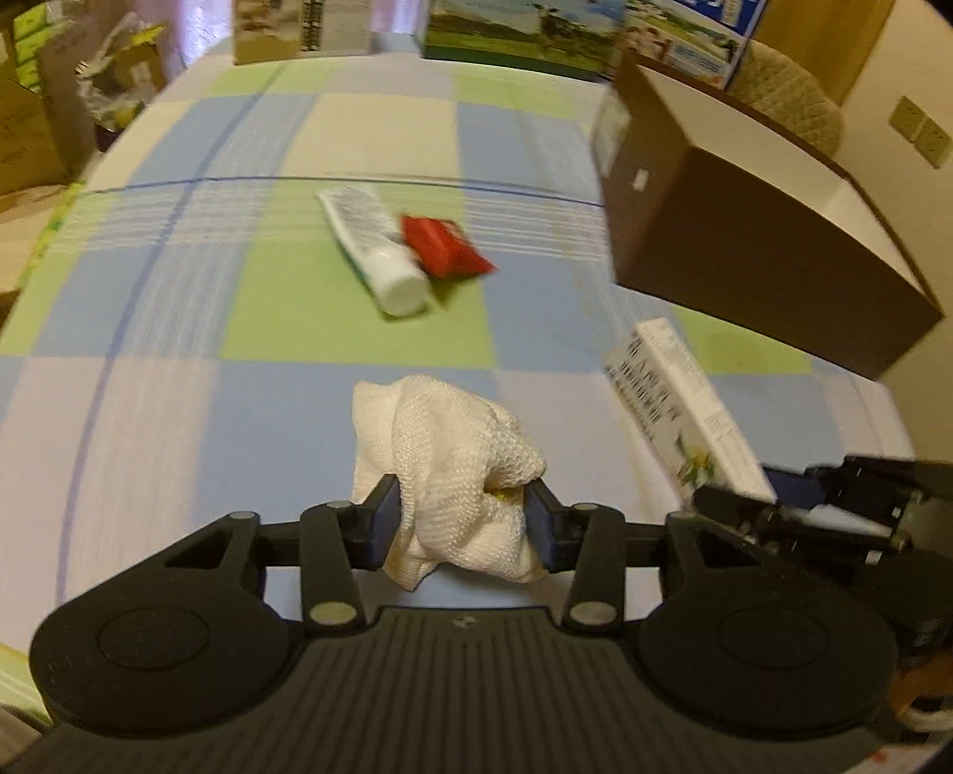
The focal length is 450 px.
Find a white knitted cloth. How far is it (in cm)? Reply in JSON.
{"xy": [461, 458], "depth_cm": 13.0}
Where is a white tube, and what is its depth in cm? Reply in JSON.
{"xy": [365, 229], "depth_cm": 25.9}
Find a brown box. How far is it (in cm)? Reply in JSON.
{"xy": [732, 221], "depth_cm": 22.9}
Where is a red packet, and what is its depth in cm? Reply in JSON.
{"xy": [448, 256], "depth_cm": 23.0}
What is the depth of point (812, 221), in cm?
20.9
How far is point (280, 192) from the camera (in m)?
0.286
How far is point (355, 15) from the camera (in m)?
0.400
